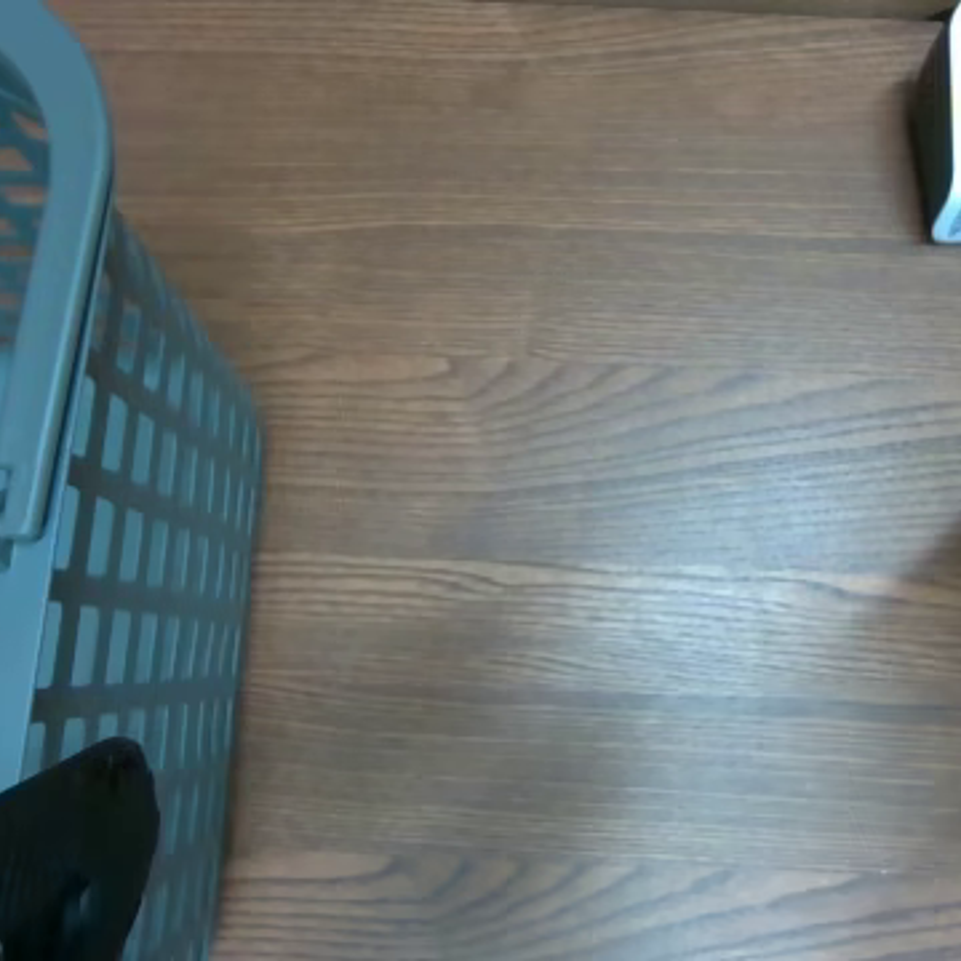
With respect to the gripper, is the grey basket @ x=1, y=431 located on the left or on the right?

left

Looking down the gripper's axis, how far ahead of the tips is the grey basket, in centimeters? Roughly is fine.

13 cm

